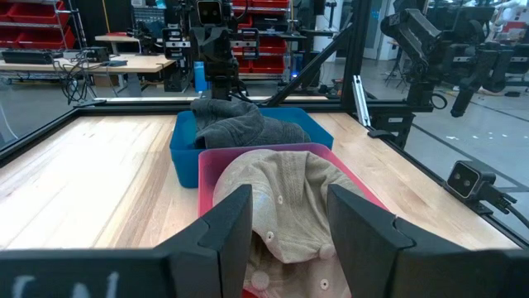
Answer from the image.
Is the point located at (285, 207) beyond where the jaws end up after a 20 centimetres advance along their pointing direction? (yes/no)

no

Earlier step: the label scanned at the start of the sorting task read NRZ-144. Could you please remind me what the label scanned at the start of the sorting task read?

The scanned label read NRZ-144.

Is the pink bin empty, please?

No, it isn't.

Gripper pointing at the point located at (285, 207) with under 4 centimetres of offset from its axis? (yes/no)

no

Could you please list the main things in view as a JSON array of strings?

["pink bin", "beige cloth item with buttons", "blue bin", "dark grey cloth item", "wooden tabletop", "black gripper fingers", "robot arms", "red storage bins", "shelving"]

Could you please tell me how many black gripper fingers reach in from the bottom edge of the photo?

There are two black gripper fingers.

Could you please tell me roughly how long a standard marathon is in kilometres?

About 42.2 kilometres.

